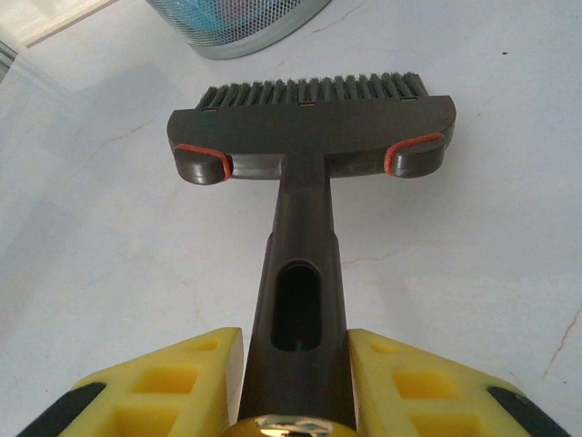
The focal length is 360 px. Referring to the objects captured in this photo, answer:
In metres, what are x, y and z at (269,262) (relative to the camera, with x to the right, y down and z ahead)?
(-0.006, 0.013, 0.104)

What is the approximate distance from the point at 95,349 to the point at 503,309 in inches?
10.82

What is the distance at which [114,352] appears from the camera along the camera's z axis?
261 millimetres

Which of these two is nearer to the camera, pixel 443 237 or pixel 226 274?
pixel 443 237

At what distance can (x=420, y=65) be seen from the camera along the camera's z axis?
0.784 feet

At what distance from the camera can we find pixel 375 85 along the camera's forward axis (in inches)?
7.74

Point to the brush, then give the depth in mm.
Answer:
(309,119), 170 mm

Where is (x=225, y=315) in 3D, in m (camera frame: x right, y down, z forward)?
(-0.041, 0.062, 0.230)

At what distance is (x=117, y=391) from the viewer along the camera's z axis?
62mm

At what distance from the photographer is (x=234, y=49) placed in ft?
1.08

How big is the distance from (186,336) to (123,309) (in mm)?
71

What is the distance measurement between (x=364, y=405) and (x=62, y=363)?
0.980 feet

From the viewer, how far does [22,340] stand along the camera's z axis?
0.32 m

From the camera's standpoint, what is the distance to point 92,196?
1.181 feet

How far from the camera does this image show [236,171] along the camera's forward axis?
0.533 feet

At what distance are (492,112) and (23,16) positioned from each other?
2.592 feet

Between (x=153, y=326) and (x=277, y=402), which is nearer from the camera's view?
(x=277, y=402)

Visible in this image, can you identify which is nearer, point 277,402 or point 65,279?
point 277,402
